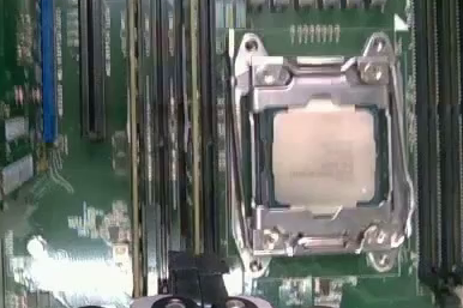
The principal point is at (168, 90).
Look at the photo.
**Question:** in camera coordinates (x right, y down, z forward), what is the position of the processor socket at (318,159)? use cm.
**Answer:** (6.5, 3.0, 20.3)

